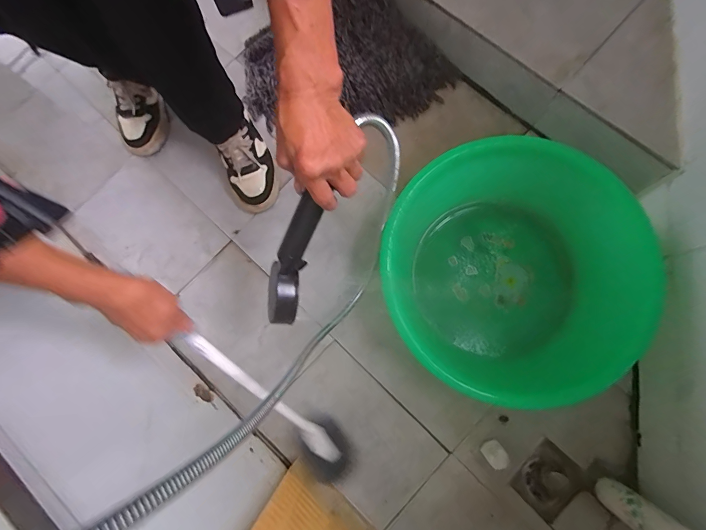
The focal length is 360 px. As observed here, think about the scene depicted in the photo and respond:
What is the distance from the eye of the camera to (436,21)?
752mm

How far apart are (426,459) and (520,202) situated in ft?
1.698

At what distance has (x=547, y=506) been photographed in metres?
0.669

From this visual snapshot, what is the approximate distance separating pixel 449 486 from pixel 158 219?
0.776m

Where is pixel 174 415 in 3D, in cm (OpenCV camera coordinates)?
(-27.3, 23.0, 55.9)

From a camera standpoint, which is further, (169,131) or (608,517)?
(169,131)

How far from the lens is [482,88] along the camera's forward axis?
80.1 centimetres

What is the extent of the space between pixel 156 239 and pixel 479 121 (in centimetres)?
72.5

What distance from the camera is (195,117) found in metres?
0.618

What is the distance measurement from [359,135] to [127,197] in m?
0.644

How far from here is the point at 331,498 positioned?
636 millimetres

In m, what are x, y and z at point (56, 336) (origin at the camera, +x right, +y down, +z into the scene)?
(-0.400, 0.096, 0.492)

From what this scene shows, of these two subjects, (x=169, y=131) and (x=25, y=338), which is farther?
(x=169, y=131)

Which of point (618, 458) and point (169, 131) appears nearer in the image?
point (618, 458)

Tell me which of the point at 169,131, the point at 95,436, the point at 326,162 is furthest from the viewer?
the point at 169,131

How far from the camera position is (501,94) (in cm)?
78.5

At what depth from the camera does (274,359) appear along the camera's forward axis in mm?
733

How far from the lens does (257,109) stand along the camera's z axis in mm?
800

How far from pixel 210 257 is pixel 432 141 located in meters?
0.529

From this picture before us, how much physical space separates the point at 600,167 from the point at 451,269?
309mm

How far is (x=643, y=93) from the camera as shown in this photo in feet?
2.230

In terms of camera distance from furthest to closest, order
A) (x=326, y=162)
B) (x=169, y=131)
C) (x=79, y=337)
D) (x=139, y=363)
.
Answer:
1. (x=169, y=131)
2. (x=139, y=363)
3. (x=79, y=337)
4. (x=326, y=162)

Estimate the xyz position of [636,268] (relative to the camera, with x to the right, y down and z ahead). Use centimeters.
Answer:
(48.6, 0.6, 62.5)
